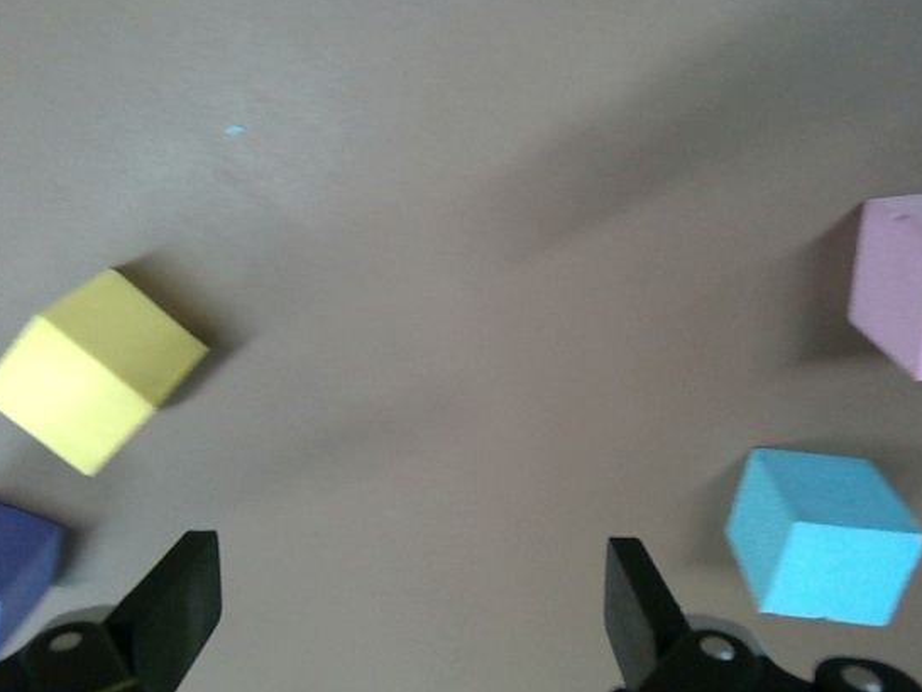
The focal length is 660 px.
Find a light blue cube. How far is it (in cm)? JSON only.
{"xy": [828, 543], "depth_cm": 30.3}
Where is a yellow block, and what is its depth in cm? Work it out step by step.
Pixel: (95, 364)
Endpoints: (34, 435), (150, 300)
Span in pixels = √((150 − 34)² + (435 − 300)²) = 178 px
Actual span ≈ 8.2 cm
Distance = focal length × actual span ÷ span in pixels = 660 × 8.2 ÷ 178 = 30.4 cm
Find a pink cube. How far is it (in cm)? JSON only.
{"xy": [921, 281], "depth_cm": 25.6}
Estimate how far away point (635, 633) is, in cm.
12.4
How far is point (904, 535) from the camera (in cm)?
29.9
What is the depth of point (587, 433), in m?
0.355
